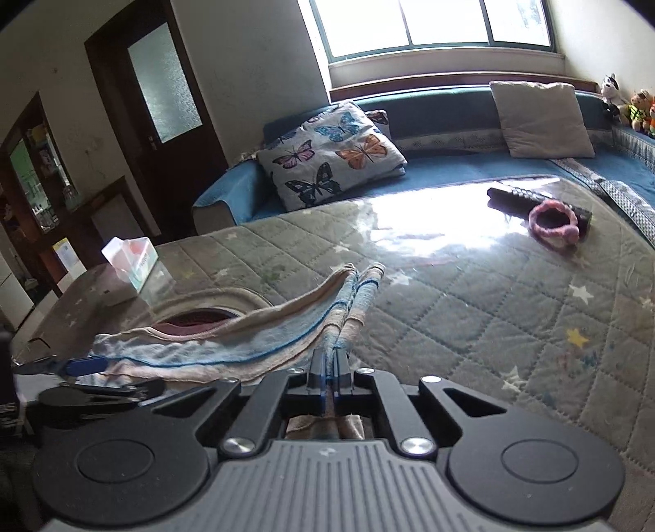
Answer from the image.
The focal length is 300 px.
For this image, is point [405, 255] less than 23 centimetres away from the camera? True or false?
false
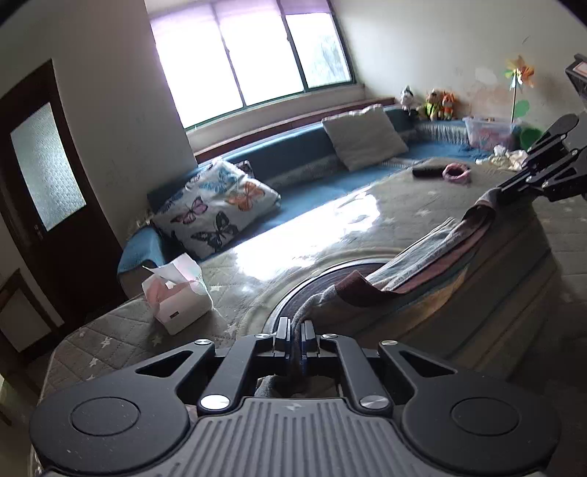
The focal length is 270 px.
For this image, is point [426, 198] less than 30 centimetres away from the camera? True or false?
false
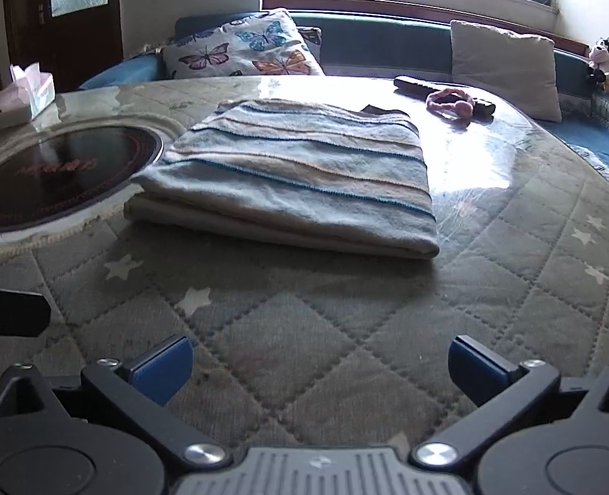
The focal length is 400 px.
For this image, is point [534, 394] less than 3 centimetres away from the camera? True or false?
false
